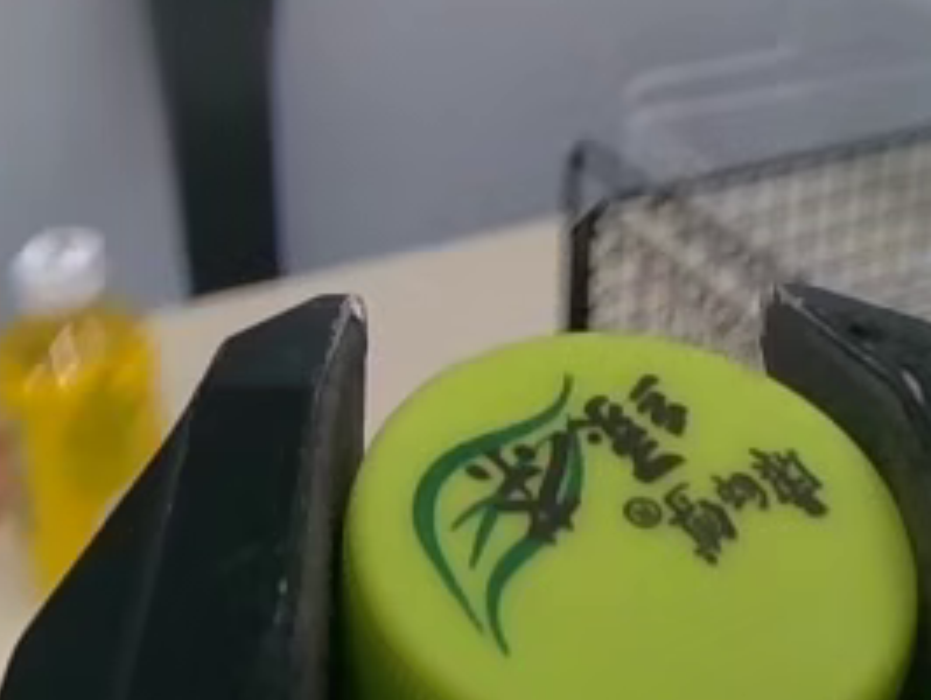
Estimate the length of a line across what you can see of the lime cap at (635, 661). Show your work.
Real span ≈ 2.8 cm
Edges: (348, 661), (904, 661)
Span in pixels = 904 - 348 = 556 px
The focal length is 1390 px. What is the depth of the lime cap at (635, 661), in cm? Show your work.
Distance = focal length * real span / span in pixels = 1390 * 2.8 / 556 = 7.0 cm
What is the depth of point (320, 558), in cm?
7.2
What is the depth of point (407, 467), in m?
0.08
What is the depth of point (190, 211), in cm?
87.0
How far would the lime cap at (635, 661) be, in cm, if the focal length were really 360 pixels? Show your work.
Distance = focal length * real span / span in pixels = 360 * 2.8 / 556 = 1.8 cm
